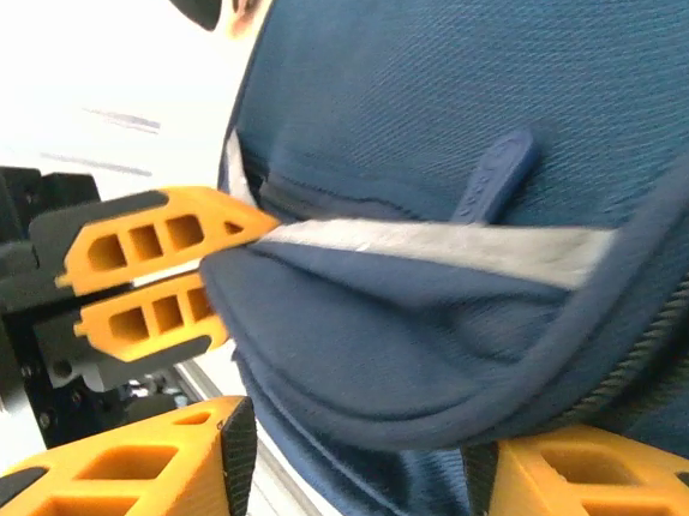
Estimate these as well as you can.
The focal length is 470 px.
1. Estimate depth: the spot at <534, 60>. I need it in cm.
9.5 cm.
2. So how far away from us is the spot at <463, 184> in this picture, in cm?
10.5 cm.
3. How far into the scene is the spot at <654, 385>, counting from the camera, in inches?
2.8 in.
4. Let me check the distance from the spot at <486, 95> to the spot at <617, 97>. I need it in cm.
2.9 cm.
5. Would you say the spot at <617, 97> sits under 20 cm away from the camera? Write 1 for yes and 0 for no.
1
